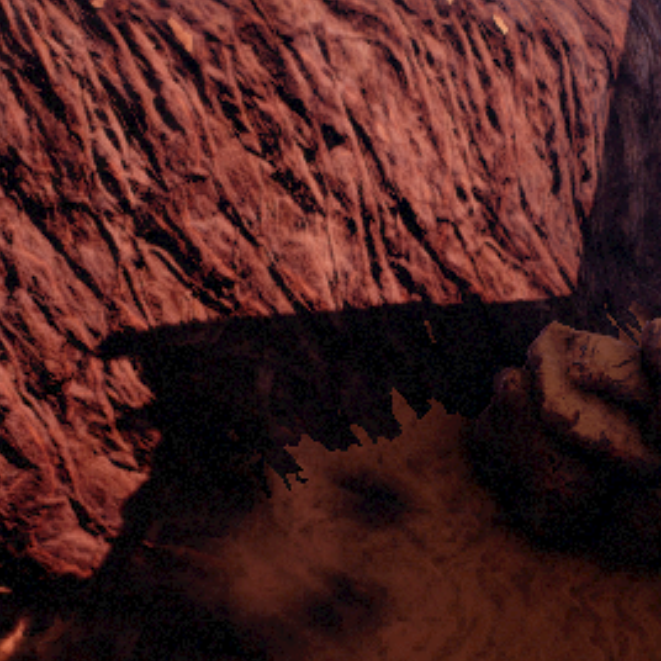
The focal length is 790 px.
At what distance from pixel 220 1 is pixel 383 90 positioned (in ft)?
6.48

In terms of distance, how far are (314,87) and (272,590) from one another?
18.6 feet

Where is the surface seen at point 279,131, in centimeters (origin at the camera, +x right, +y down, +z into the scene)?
(-46, -218, 946)

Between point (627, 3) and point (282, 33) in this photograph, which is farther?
point (627, 3)

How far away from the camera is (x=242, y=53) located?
31.2 feet

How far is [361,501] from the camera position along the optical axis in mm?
8382

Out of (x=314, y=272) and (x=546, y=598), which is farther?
(x=314, y=272)

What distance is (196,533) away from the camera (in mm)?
7783

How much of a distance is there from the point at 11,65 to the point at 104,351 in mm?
2625

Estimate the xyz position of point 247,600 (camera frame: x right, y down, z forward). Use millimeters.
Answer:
(-701, 2460, 7277)

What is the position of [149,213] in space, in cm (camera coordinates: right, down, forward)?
(-168, -111, 862)

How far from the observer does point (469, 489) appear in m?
8.71

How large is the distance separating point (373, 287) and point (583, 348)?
274cm

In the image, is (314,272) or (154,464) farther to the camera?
(314,272)

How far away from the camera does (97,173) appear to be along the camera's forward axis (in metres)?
8.41

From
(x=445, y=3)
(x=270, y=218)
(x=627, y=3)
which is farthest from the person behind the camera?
(x=627, y=3)

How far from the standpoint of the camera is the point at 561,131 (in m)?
11.3

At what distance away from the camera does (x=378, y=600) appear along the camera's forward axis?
7291mm

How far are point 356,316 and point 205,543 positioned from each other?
3.31m

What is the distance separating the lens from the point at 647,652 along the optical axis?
6728mm

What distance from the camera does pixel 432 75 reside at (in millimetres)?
10349

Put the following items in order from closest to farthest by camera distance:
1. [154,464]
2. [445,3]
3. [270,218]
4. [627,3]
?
[154,464] → [270,218] → [445,3] → [627,3]

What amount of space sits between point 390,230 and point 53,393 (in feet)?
14.0
